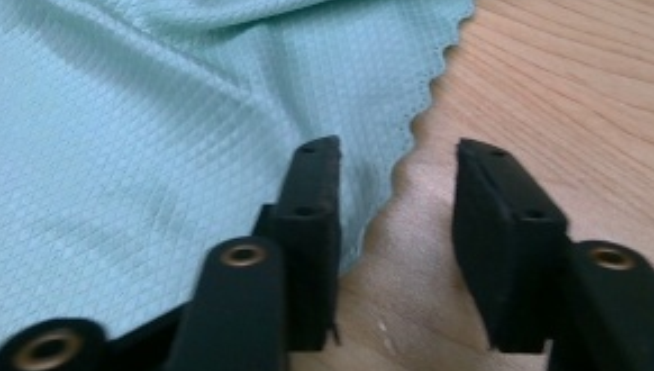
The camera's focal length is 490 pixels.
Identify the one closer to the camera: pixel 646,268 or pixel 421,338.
pixel 646,268
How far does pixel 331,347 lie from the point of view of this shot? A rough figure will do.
approximately 10 centimeters
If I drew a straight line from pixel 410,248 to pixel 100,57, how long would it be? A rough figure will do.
approximately 9 centimeters
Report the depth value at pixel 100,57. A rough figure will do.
approximately 13 centimeters
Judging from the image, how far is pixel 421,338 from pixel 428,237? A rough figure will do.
approximately 2 centimeters
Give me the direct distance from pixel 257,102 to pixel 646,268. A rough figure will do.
approximately 8 centimeters
